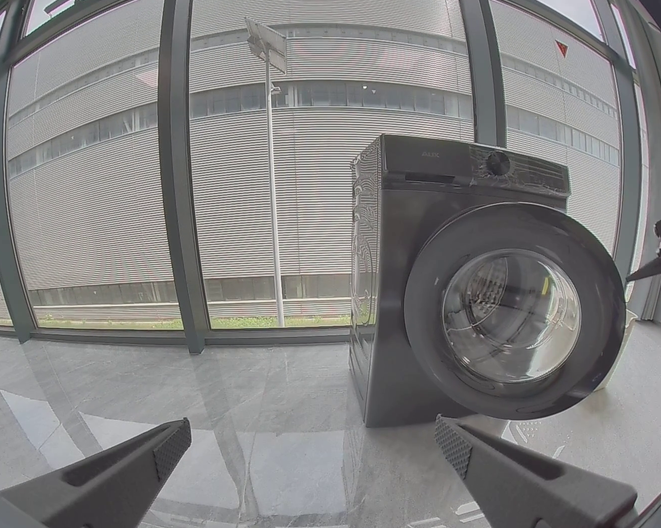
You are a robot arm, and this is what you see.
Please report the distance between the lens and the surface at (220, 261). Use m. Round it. about 1.23 m
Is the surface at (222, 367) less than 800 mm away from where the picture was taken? no
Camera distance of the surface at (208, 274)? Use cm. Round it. about 124 cm
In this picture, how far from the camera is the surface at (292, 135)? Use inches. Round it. about 44 in
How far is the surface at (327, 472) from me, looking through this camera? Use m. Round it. about 0.58 m
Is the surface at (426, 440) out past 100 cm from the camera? no
